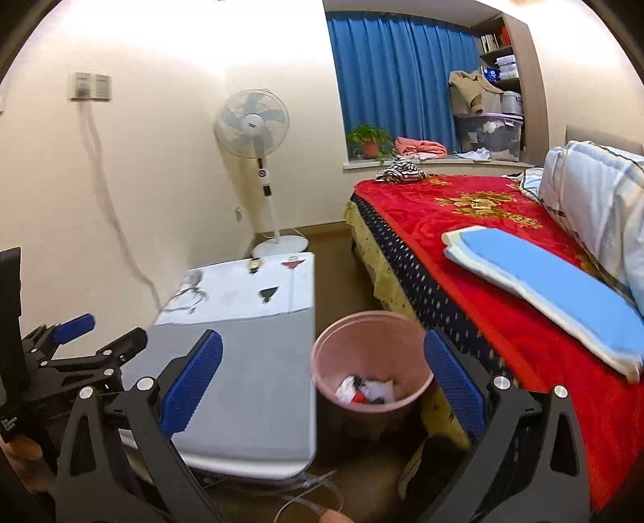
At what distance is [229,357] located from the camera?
0.472 m

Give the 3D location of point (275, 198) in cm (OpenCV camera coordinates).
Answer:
(-34.4, -48.8, 175.6)

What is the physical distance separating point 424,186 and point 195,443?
3.879ft

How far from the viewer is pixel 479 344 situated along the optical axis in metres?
0.282

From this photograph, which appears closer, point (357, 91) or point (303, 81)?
point (303, 81)

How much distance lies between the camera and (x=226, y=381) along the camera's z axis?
415 mm

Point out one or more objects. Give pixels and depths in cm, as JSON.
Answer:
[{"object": "bed", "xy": [429, 231], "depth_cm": 58.3}]

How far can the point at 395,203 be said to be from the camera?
828 mm

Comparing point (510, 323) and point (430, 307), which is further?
point (430, 307)

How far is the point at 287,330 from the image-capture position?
20.86 inches

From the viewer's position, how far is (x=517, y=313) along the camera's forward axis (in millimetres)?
274

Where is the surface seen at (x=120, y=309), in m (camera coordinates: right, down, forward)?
(-0.513, 0.115, 0.468)

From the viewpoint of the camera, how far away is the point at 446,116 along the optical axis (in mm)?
1987

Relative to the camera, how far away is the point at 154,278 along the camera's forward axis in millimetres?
642

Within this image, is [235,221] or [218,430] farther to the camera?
[235,221]

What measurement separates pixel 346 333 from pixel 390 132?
2220mm

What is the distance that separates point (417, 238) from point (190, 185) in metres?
0.924

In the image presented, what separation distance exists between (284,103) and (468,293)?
1676 mm
